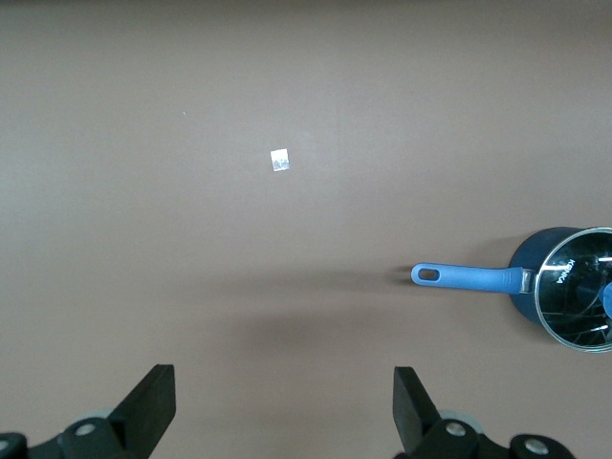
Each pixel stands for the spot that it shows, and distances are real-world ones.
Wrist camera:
What is the distance between point 115,137 and point 598,16, measured point to point? Roughly is fine. Spell it out.
=> seventy-three centimetres
Please tell me the depth of point 598,16 as seen from the camera. Roughly is fine. Spell it out.
=> fifty-four centimetres
Point 22,313 is how far from point 157,415? Roughly is fine. Spell it out.
=> sixty centimetres
Looking at this photo, what's the depth of point 324,272? Roughly is fine. Spell it out.
=> fifty-seven centimetres
What is the depth value of point 115,137? Roughly is fine. Spell it out.
=> fifty-five centimetres
Tell me the distance between the camera and point 157,415. Roughly is fine. Spell it out.
=> thirteen centimetres
What's the as-the-crow-flies distance from point 199,306 to point 511,220? Roughly is fine. Spell it out.
=> fifty centimetres
